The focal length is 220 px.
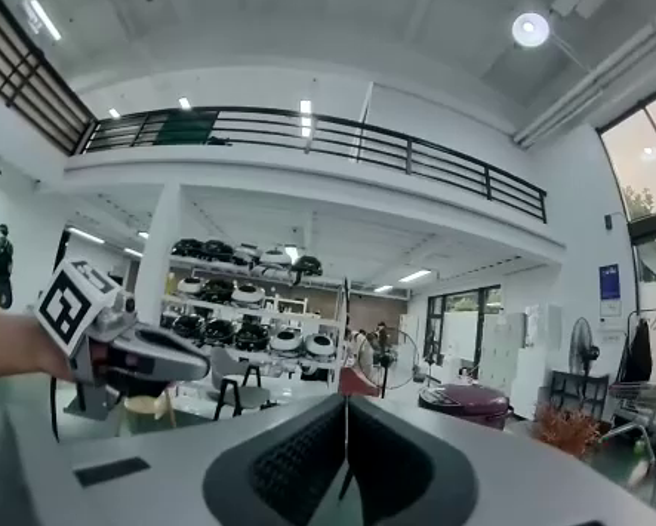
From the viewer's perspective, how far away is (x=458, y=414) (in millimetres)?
560

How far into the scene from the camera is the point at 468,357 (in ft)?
14.473

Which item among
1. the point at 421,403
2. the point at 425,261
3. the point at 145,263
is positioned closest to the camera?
the point at 421,403

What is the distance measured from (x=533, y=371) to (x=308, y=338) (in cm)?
318.1

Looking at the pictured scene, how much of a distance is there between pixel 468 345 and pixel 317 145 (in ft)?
17.180

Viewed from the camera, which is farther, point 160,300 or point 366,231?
point 366,231

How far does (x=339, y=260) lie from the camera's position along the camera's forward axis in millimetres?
5438

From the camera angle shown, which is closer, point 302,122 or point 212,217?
point 302,122

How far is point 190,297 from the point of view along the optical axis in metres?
2.156

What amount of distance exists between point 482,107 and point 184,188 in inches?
188.03

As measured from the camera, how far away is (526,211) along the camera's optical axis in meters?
2.782

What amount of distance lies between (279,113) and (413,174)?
1.961 m

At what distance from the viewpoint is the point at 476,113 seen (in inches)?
124.13

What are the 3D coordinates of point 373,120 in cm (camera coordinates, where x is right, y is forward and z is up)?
(65.4, 311.4, 217.8)

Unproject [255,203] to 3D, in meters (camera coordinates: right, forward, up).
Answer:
(-1.040, 3.158, 0.855)

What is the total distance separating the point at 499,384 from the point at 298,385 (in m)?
3.280

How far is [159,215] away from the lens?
2184mm

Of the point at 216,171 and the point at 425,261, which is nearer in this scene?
the point at 216,171

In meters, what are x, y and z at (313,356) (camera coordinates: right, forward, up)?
(-0.161, 2.147, -0.940)

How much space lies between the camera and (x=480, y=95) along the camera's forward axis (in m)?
3.133

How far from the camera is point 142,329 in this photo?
236 millimetres

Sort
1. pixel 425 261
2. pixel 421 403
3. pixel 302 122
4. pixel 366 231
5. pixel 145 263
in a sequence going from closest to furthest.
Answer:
pixel 421 403 < pixel 145 263 < pixel 302 122 < pixel 366 231 < pixel 425 261

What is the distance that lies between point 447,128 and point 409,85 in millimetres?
954
